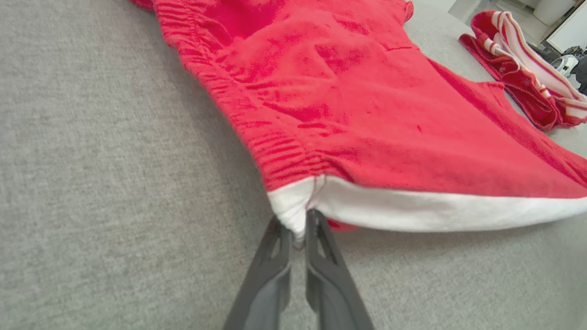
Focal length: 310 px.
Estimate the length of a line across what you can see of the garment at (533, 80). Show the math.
Physical size ≈ 17.7 cm
Edge pixels: (474, 16), (574, 125)
Apparent size = √((574 − 474)² + (125 − 16)²) = 148 px
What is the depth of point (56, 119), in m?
0.116
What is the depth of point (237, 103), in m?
0.131
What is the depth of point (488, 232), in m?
0.197
